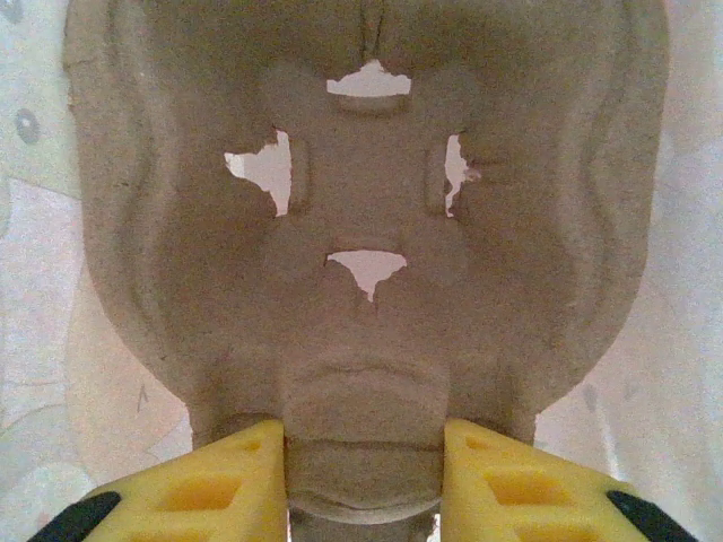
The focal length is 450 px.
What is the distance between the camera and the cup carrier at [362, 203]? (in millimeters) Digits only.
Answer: 98
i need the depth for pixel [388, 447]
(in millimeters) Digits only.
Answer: 85
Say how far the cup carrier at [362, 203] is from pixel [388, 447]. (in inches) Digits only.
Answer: 2.0
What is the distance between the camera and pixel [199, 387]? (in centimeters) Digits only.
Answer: 8.7
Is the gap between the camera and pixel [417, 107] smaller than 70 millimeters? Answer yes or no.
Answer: No
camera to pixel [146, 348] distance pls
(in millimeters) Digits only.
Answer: 82
